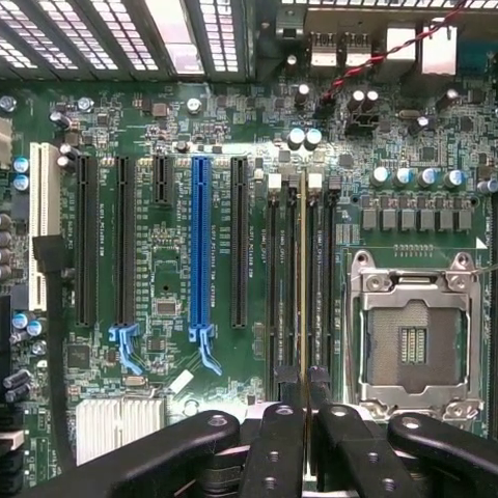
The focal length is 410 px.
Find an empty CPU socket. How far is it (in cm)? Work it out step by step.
Location: (412, 336)
Endpoints: (349, 335), (481, 339)
Size in the image = √((481 - 349)² + (339 - 335)²) = 132 px
Physical size ≈ 7.4 cm
Distance = focal length · physical size / size in the image = 410 · 7.4 / 132 = 23.0 cm
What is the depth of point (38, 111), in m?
0.220
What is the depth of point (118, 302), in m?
0.216
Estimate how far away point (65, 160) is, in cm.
21.0
